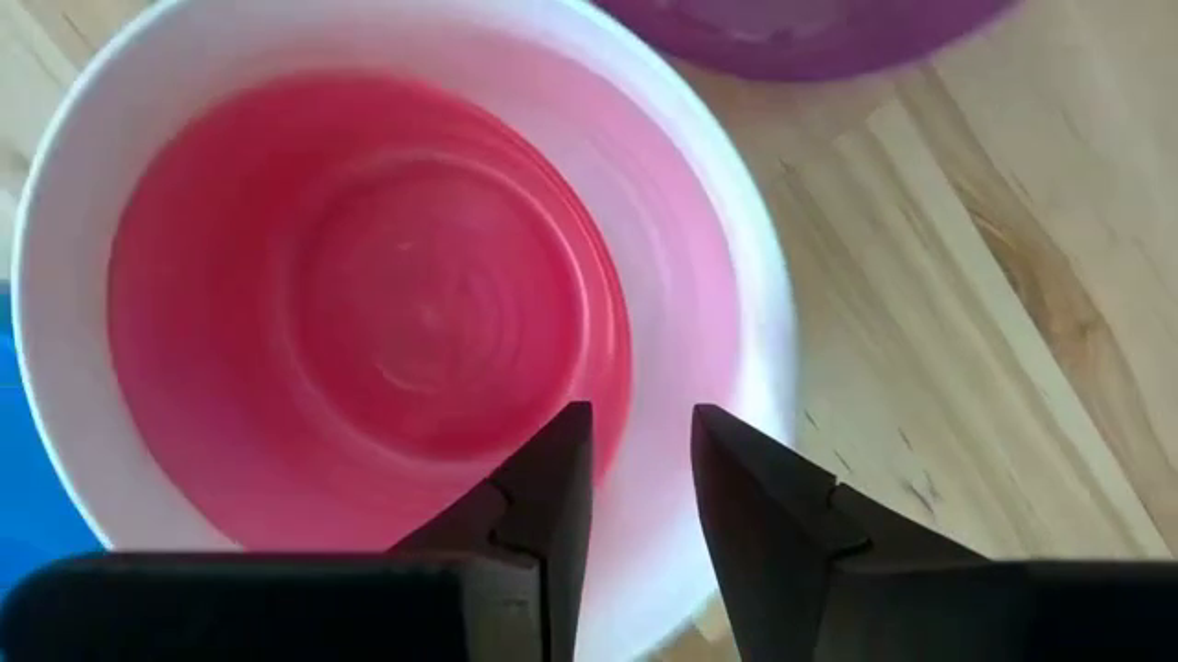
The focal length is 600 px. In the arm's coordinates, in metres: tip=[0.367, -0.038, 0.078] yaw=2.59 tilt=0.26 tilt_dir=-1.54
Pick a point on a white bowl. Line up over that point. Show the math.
White bowl: at (726, 276)
Where the gripper would land: (660, 385)
Error right in the picture ≈ 0.015 m
Error up in the picture ≈ 0.029 m
Picture right, in the arm's axes = (cos(yaw), sin(yaw)) = (cos(2.59), sin(2.59)) = (-0.852, 0.524)
Picture up, in the arm's axes = (-sin(yaw), cos(yaw)) = (-0.524, -0.852)
Move = error right × picture right + error up × picture up = 0.015 × (-0.852, 0.524) + 0.029 × (-0.524, -0.852) = (-0.028, -0.017) m
Target = tip + move = (0.367, -0.038) + (-0.028, -0.017) = (0.339, -0.055) m
Distance to move = √((-0.028)² + (-0.017)²) = 0.033 m
Lined up before moving (within 0.02 m)? 0.033 ≥ 0.02, so no
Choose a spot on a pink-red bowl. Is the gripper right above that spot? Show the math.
Pink-red bowl: at (398, 315)
Where the gripper would land: (660, 385)
Error right in the picture ≈ -0.078 m
Error up in the picture ≈ 0.016 m
Picture right, in the arm's axes = (cos(yaw), sin(yaw)) = (cos(2.59), sin(2.59)) = (-0.852, 0.524)
Picture up, in the arm's axes = (-sin(yaw), cos(yaw)) = (-0.524, -0.852)
Move = error right × picture right + error up × picture up = -0.078 × (-0.852, 0.524) + 0.016 × (-0.524, -0.852) = (0.058, -0.055) m
Target = tip + move = (0.367, -0.038) + (0.058, -0.055) = (0.425, -0.093) m
Distance to move = √(0.058² + (-0.055)²) = 0.080 m
Lined up (within 0.02 m)? 0.080 ≥ 0.02, so no
